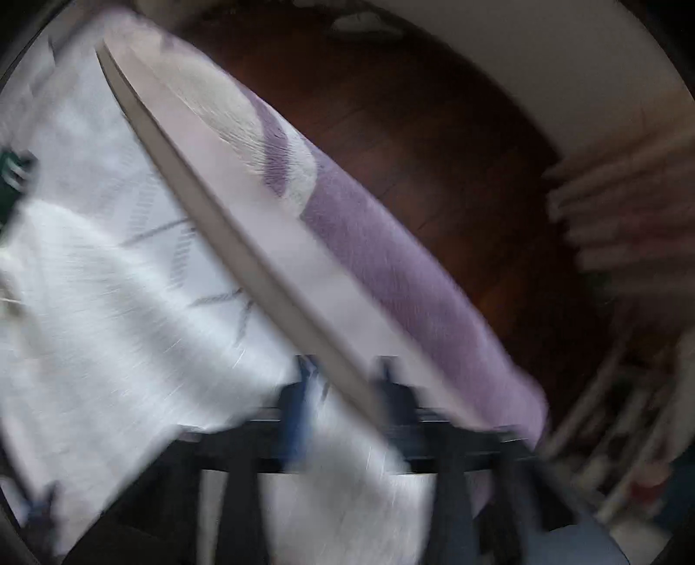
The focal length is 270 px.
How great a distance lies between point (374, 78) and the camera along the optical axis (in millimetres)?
533

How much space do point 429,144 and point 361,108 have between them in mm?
188

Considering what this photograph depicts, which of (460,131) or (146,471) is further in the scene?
(460,131)

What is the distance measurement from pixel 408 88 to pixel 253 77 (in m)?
0.441

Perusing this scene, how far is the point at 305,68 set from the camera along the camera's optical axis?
54.2 cm

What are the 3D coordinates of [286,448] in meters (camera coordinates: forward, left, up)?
(0.064, 0.016, -0.042)

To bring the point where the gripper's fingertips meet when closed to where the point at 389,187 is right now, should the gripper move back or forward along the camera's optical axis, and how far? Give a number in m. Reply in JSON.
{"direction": "forward", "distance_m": 0.408}

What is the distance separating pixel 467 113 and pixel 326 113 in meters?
0.371

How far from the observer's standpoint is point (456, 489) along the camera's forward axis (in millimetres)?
47

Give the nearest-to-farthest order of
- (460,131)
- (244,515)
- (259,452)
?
(244,515)
(259,452)
(460,131)

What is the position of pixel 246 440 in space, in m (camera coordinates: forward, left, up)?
(0.064, 0.028, -0.041)

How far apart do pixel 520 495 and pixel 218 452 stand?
0.081 metres

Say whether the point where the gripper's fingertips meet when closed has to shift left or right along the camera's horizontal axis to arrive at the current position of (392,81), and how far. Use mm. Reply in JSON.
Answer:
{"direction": "right", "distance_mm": 123}

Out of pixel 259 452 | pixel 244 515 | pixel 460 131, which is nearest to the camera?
pixel 244 515

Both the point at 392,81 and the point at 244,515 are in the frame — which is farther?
the point at 392,81

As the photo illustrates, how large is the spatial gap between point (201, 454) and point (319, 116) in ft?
2.224

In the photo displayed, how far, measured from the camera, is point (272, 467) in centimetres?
6.2

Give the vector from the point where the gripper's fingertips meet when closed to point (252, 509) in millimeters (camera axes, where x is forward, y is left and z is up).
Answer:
(-88, 21, -9)

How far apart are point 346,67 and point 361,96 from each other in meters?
0.136

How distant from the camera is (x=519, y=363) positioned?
21.54 inches

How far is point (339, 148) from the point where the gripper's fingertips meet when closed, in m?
0.549

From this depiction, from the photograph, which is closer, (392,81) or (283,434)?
(283,434)

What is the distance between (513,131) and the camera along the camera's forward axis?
20.99 inches

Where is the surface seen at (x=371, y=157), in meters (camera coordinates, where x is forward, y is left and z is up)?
(0.534, -0.057, 0.307)

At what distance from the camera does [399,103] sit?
0.532 meters

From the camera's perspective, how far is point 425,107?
53.2 cm

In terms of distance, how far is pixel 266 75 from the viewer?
0.546m
